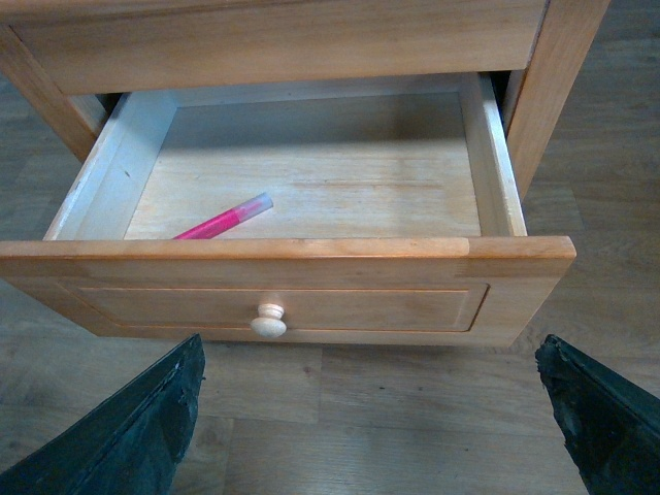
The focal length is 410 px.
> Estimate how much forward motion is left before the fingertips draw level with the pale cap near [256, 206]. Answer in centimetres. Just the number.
29.2
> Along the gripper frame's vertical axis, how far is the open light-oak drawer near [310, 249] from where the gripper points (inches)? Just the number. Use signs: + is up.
-1.8
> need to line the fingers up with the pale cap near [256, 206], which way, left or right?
left
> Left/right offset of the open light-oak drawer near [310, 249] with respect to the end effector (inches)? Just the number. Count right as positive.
-0.8
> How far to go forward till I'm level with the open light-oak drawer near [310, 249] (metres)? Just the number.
0.130
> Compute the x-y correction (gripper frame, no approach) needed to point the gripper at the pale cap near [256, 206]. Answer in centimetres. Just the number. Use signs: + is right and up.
-8.1, -9.2
